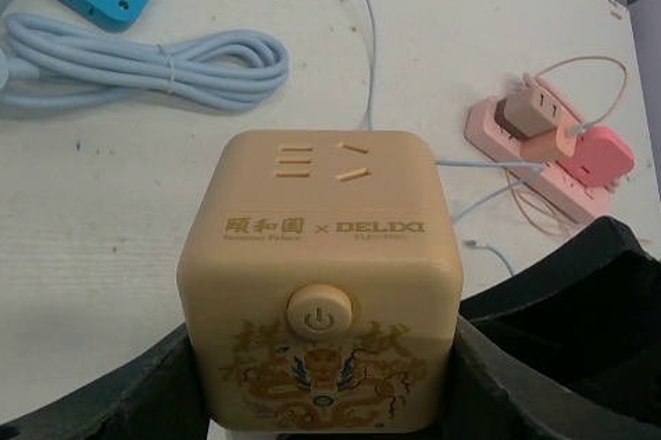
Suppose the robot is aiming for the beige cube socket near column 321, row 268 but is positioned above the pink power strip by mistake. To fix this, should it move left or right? left
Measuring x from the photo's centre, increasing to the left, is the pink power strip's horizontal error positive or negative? negative
